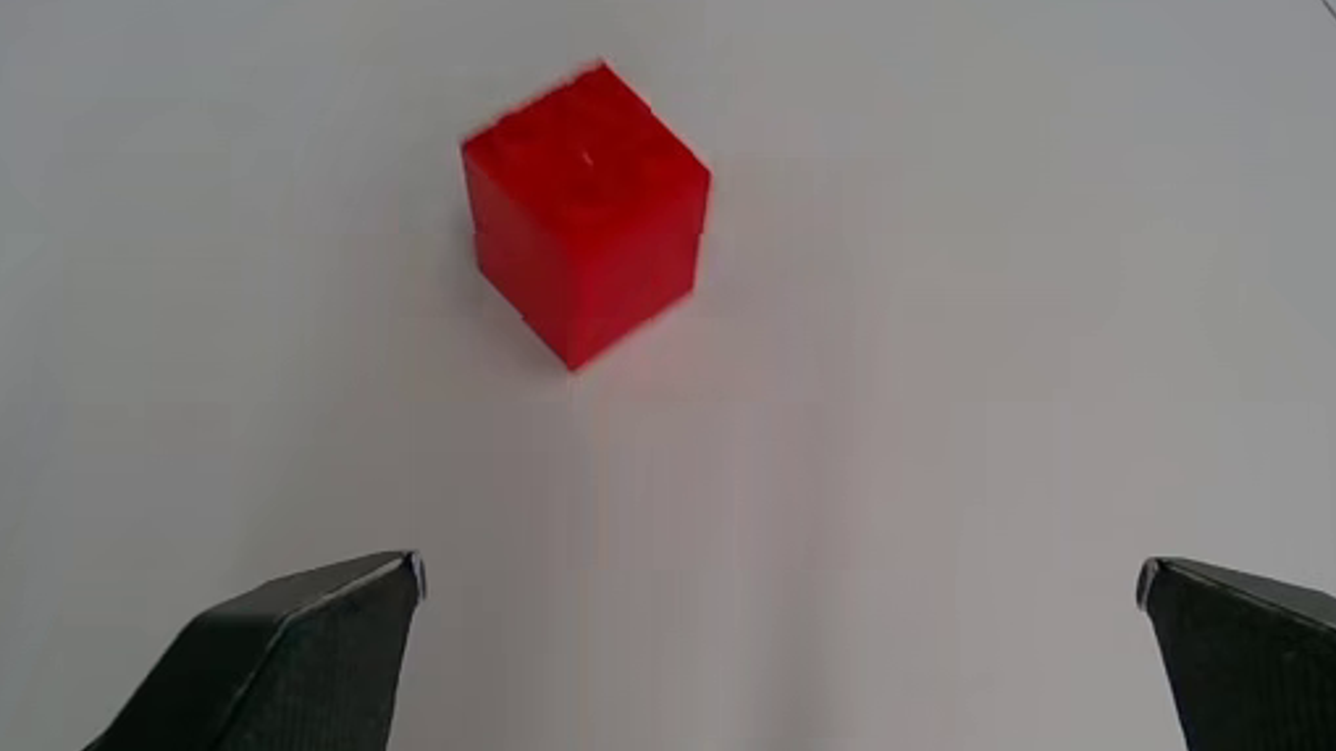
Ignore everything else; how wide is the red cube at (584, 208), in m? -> 0.05 meters
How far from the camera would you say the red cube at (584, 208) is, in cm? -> 19 centimeters
